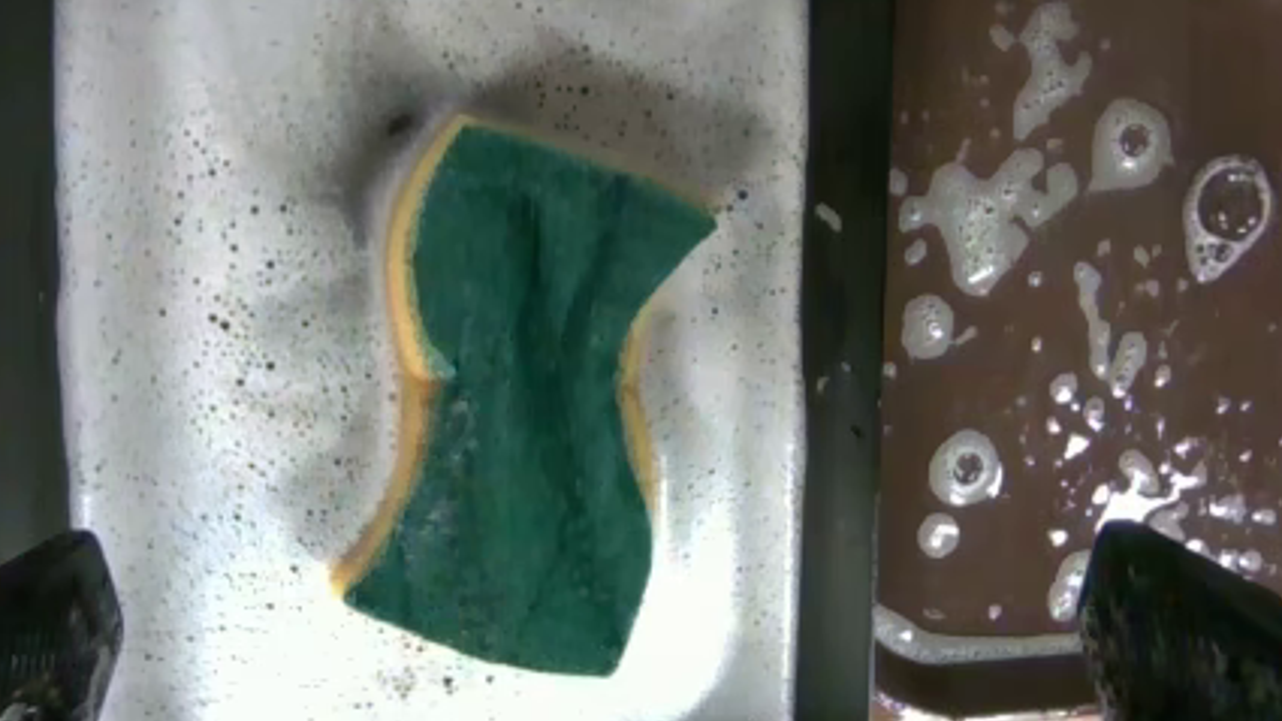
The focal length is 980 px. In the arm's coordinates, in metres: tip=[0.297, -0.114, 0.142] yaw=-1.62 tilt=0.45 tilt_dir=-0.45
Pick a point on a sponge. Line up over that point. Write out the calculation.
Sponge: at (538, 242)
Spot straight below the gripper: (500, 360)
Error right in the picture ≈ 0.009 m
Error up in the picture ≈ 0.025 m
Picture right, in the arm's axes = (cos(yaw), sin(yaw)) = (cos(-1.62), sin(-1.62)) = (-0.049, -0.999)
Picture up, in the arm's axes = (-sin(yaw), cos(yaw)) = (0.999, -0.049)
Move = error right · picture right + error up · picture up = 0.009 · (-0.049, -0.999) + 0.025 · (0.999, -0.049) = (0.025, -0.010) m
Goal = tip + move = (0.297, -0.114) + (0.025, -0.010) = (0.322, -0.124) m
Length of the move = √(0.025² + (-0.010)²) = 0.027 m
Lined up before moving (within 0.02 m)? 0.027 ≥ 0.02, so no
